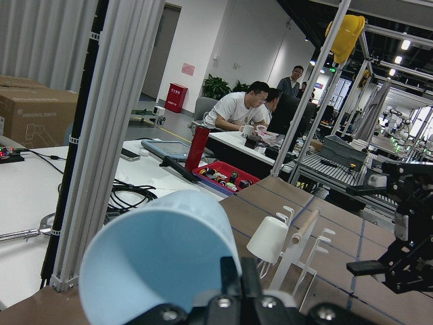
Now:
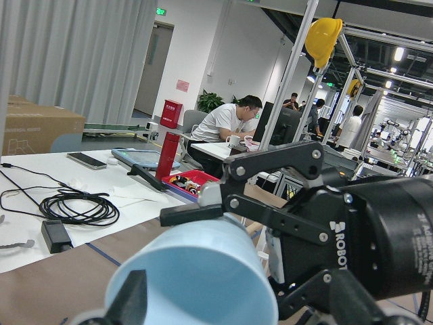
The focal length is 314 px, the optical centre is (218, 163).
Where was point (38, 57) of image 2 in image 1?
[50, 40]
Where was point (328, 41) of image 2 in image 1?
[350, 38]
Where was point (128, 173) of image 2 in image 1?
[160, 165]
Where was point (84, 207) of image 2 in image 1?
[132, 198]
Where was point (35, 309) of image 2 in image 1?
hidden
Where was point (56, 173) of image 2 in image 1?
hidden
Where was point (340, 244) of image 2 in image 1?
out of view
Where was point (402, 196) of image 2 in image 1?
moved
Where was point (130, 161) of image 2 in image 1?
[161, 153]
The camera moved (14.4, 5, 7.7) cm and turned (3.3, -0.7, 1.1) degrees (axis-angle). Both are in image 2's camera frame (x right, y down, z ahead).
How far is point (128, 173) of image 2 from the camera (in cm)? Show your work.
In image 1: (160, 165)
Lens distortion: small
Without the rotation = (160, 165) rotated by (-3.3, 0.7, -1.1) degrees = (164, 184)
Disparity in x = 164 - 128 = 36 px
Pixels from centre = 164 - 218 = -54 px
Depth = (focal length × move right - pixels from centre × move ahead) / disparity = (314 × 14.4 - (-54) × 7.7) / 36 = (4521.6 - (-415.8)) / 36 = 4937.4 / 36 = 137.1 cm
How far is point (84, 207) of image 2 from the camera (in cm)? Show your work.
In image 1: (132, 198)
Lens distortion: small
Without the rotation = (132, 198) rotated by (-3.3, 0.7, -1.1) degrees = (136, 218)
Disparity in x = 136 - 84 = 52 px
Pixels from centre = 136 - 218 = -82 px
Depth = (focal length × move right - pixels from centre × move ahead) / disparity = (314 × 14.4 - (-82) × 7.7) / 52 = (4521.6 - (-631.4)) / 52 = 5153 / 52 = 99.1 cm
